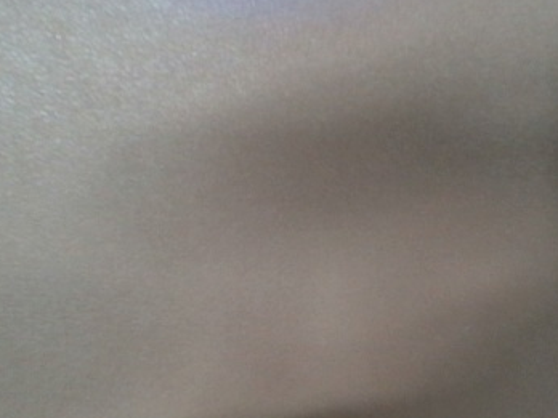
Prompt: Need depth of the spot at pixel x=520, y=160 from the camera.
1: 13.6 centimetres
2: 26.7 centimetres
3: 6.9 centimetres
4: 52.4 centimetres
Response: 1

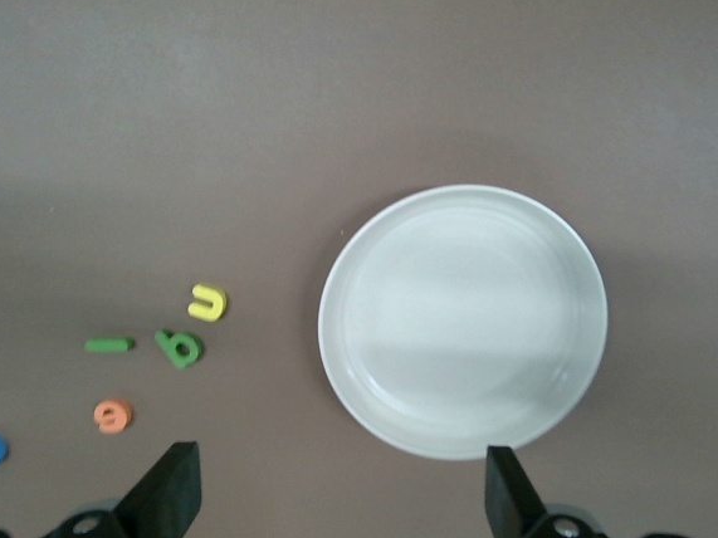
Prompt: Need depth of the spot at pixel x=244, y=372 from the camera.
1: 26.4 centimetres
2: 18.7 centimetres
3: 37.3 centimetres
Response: 3

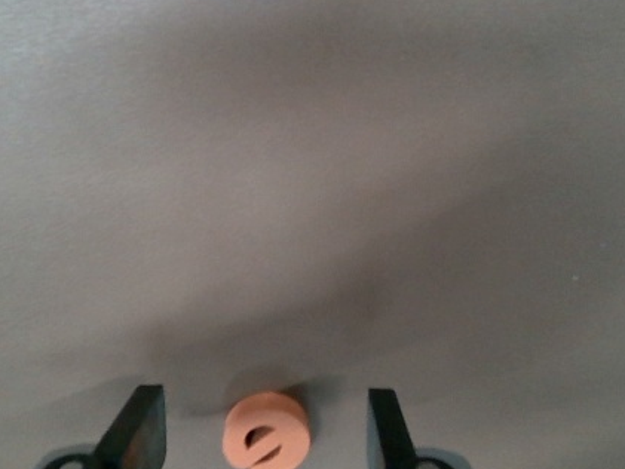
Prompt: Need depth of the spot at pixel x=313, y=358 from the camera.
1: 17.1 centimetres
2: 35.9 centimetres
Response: 1

